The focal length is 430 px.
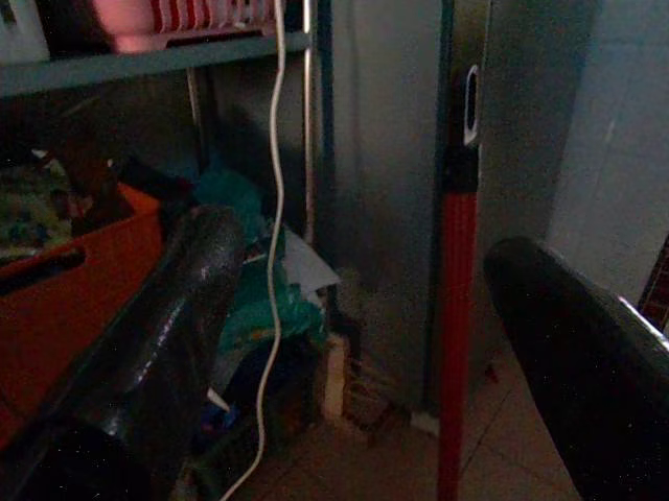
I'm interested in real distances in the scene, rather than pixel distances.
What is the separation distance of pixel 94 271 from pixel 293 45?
1.289 feet

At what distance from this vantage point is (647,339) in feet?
0.205

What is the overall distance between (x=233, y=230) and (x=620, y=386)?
0.075 meters

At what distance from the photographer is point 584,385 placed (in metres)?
0.068

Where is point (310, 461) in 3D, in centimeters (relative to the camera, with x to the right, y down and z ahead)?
(-5.3, 44.6, 89.5)

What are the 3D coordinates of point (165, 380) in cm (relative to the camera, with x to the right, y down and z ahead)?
(-2.5, 1.9, 6.2)

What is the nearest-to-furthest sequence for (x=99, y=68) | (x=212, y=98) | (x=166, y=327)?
(x=166, y=327)
(x=99, y=68)
(x=212, y=98)

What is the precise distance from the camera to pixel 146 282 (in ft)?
0.235

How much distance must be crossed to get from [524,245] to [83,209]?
579mm

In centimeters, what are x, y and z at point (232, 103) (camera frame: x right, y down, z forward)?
(-21.0, -29.6, 86.2)

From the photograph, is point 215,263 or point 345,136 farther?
point 345,136

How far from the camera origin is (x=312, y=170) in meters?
0.704

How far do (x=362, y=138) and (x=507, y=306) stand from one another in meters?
0.621

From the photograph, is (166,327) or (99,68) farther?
(99,68)

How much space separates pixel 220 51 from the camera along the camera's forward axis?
50.7 centimetres

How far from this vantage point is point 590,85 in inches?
38.48

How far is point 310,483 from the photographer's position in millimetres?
858

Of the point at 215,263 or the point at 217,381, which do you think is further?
the point at 217,381

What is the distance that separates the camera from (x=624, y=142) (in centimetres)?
98.3

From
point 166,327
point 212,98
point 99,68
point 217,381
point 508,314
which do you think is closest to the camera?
point 166,327

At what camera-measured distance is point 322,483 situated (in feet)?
2.814

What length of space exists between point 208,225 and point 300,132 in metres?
0.707

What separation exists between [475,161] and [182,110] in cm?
78.7
